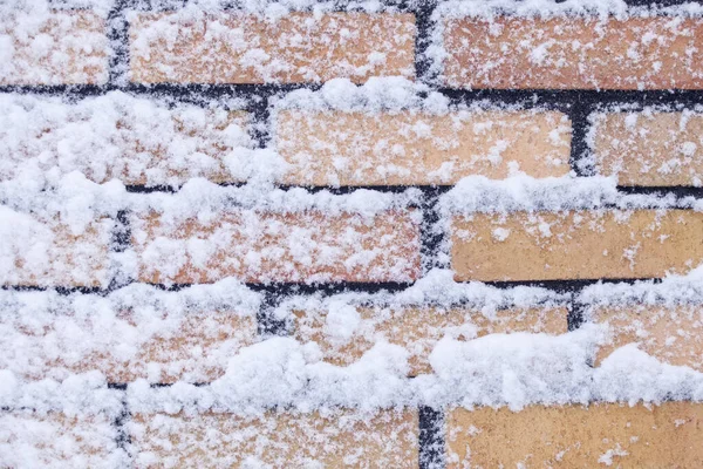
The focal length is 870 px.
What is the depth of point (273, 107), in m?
0.72
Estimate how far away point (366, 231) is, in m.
0.72
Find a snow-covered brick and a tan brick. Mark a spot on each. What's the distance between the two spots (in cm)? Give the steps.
Snow-covered brick: at (270, 46), depth ≈ 71.9 cm
Tan brick: at (420, 145), depth ≈ 72.5 cm
Offset across the image ≈ 14.9 cm
Depth offset = 72.5 - 71.9 = 0.6 cm
Total distance = √(offset across the image² + depth offset²) = √(14.9² + 0.6²) = 14.9 cm
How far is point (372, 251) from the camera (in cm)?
72.5
